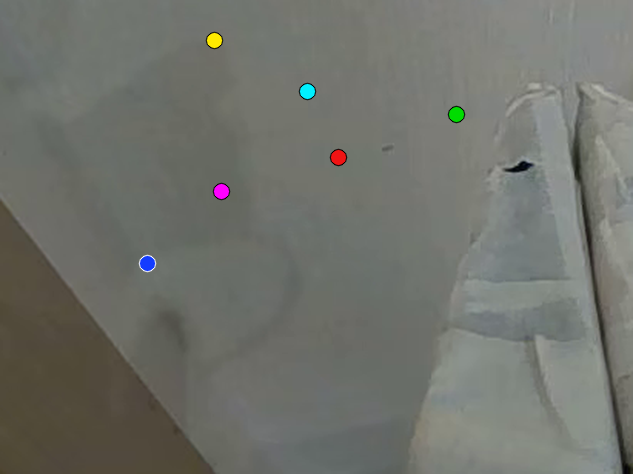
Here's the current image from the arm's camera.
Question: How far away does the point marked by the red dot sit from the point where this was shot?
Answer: 15.6 in

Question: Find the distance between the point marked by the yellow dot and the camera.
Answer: 13.1 in

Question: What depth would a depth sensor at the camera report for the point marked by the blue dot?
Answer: 16.7 in

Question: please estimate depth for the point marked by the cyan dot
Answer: 14.3 in

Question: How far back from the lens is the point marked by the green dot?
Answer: 15.5 in

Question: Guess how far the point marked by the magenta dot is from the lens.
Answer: 15.6 in

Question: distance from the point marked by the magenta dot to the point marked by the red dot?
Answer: 1.8 in

